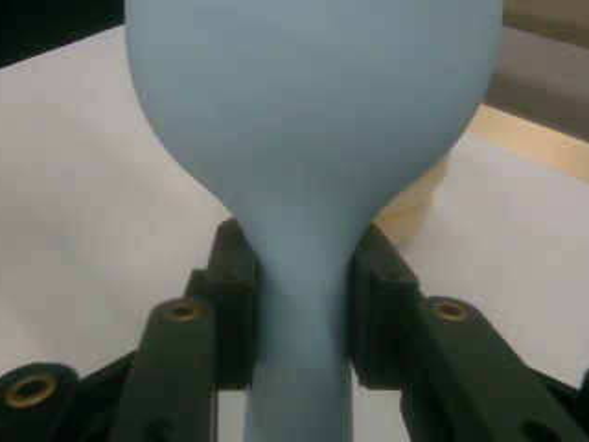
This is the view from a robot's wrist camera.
Input: What's the camera depth reading for the spot at pixel (542, 72) (metres)?
Output: Approximately 1.962 m
Input: What distance separates the spot at pixel (122, 301) from the spot at pixel (542, 72) (metres)?
Output: Approximately 2.262 m
Input: Guess how far the spot at pixel (172, 308) is from the lens. Use metres.
Output: Approximately 0.068 m
Input: If I'm looking through this camera, how far away is the spot at pixel (431, 185) (metres)?
Output: Approximately 0.233 m
Input: Okay, the spot at pixel (107, 69) versus the spot at pixel (96, 227): which one's closer to the camera?
Output: The spot at pixel (96, 227)
Input: Report the depth value at the spot at pixel (122, 301). Use metres.
Output: Approximately 0.224 m
Input: What distance is there between the spot at pixel (431, 185) and the spot at pixel (172, 308) (metres)?
Output: Approximately 0.195 m
